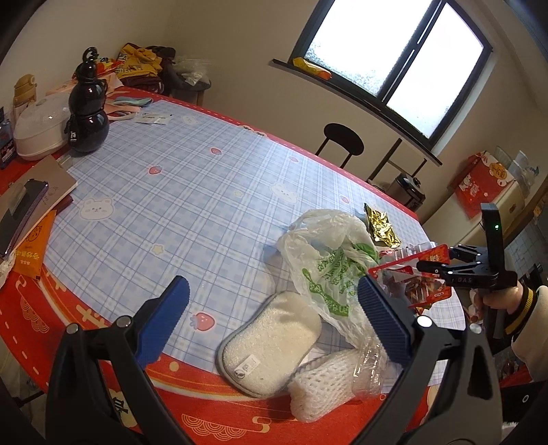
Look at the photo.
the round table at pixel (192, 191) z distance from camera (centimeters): 36.1
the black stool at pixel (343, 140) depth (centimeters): 106.5
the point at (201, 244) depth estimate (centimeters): 30.0
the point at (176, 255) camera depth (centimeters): 27.1
